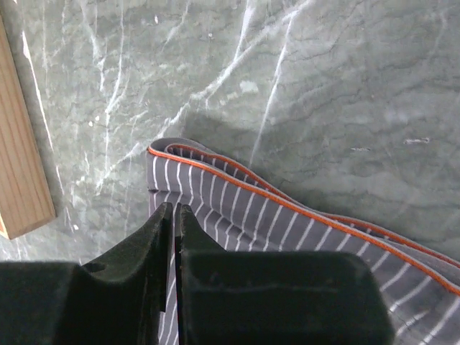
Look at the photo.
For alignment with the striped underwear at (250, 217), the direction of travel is right.
